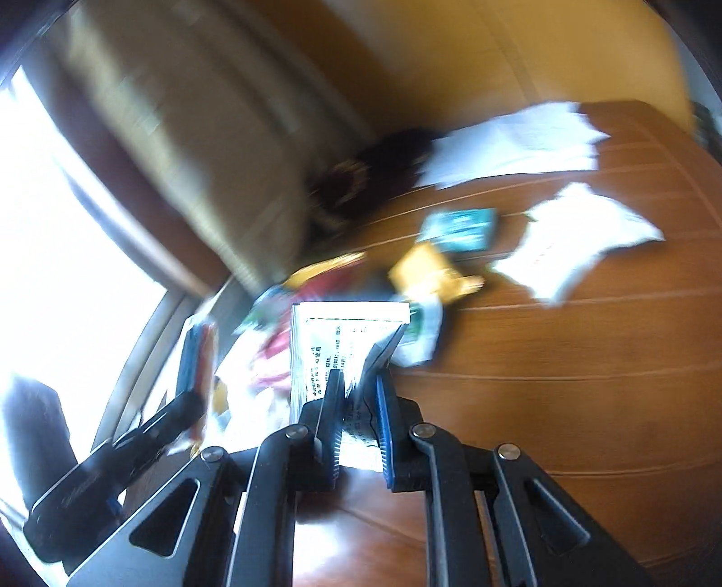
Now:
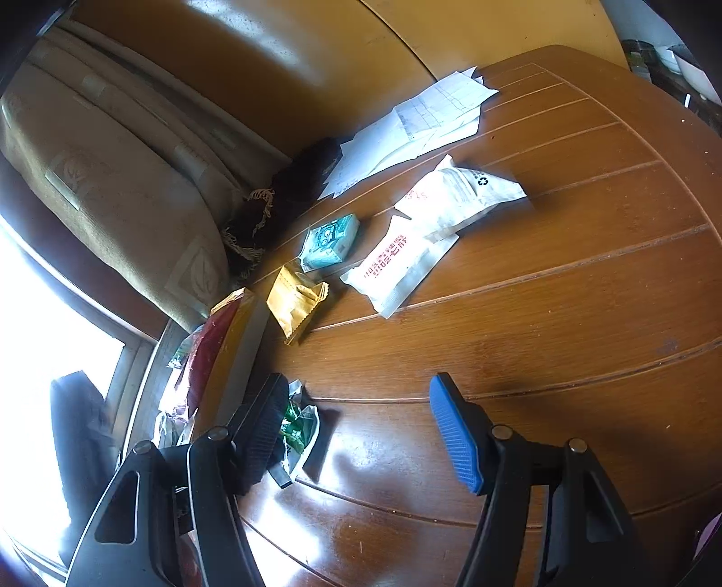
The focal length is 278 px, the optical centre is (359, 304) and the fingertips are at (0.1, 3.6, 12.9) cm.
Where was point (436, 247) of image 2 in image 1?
[589, 258]
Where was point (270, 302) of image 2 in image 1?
[403, 275]
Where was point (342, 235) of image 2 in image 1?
[486, 225]
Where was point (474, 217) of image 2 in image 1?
[628, 244]
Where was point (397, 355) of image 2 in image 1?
[563, 341]
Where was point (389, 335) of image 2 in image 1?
[552, 323]
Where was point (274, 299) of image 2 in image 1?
[410, 272]
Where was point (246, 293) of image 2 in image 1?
[363, 260]
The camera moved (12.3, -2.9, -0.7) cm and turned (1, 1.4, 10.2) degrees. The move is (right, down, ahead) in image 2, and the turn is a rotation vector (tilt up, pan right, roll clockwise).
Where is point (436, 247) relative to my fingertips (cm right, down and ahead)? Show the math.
In image 1: (589, 258)
Lens distortion: too large to triangulate
Depth ~ 18.5 cm
Right of the camera ~ 5.3 cm
Down from the camera ~ -3.9 cm
Offset = (right, down, depth) - fingertips = (5.3, -3.9, 18.5) - (0.1, 3.6, 12.9) = (5.2, -7.5, 5.6) cm
Would closing now pinch that exact spot? no
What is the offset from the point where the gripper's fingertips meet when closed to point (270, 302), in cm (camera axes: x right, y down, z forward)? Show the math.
In image 1: (403, 275)
Lens distortion: small
Without the rotation = (403, 275) rotated by (-1, -1.4, -10.2) degrees = (391, 273)
Disparity in x = 391 - 270 = 121 px
Pixels from centre = 391 - 359 = 32 px
Depth = (focal length * move right - pixels from centre * move ahead) / disparity = (278 * 12.3 - 32 * (-0.7)) / 121 = (3419.4 - (-22.4)) / 121 = 3441.8 / 121 = 28.4 cm
Right of the camera ~ -9.4 cm
Down from the camera ~ -0.2 cm
Offset = (right, down, depth) - fingertips = (-9.4, -0.2, 28.4) - (0.1, 3.6, 12.9) = (-9.5, -3.8, 15.5) cm
Would closing now pinch that exact spot? no
